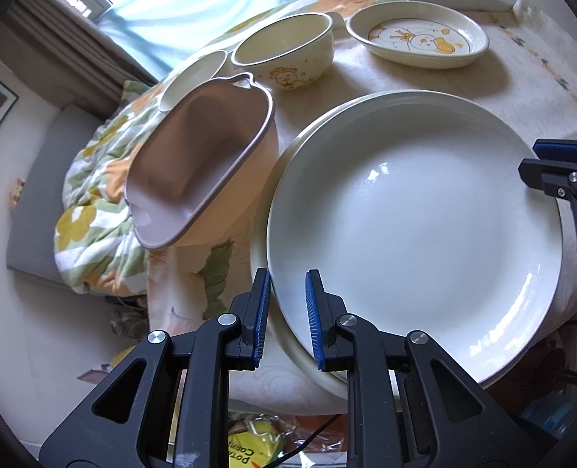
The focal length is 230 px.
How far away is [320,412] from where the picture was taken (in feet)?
0.418

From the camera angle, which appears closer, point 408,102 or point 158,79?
point 408,102

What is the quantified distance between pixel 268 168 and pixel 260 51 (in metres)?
0.181

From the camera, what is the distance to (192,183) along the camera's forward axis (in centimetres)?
23.9

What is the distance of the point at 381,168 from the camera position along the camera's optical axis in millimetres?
150

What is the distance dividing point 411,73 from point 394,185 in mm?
150

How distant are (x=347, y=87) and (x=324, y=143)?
0.355 ft

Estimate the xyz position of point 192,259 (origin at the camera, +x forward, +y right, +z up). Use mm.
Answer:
(206, -90, -25)

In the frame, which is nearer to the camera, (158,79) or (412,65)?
(412,65)

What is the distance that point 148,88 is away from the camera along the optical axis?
1.083 m

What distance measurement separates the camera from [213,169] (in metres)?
0.232

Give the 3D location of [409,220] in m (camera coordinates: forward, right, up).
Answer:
(0.138, 0.079, 0.008)

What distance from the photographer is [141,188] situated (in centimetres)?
20.7

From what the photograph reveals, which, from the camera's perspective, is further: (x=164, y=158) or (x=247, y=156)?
(x=164, y=158)

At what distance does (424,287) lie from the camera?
123 millimetres

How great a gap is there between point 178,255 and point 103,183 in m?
0.785

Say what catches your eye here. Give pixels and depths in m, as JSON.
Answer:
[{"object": "white plate", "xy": [414, 231], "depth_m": 0.136}, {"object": "pink handled bowl", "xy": [201, 156], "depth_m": 0.241}]

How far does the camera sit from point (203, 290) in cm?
19.1
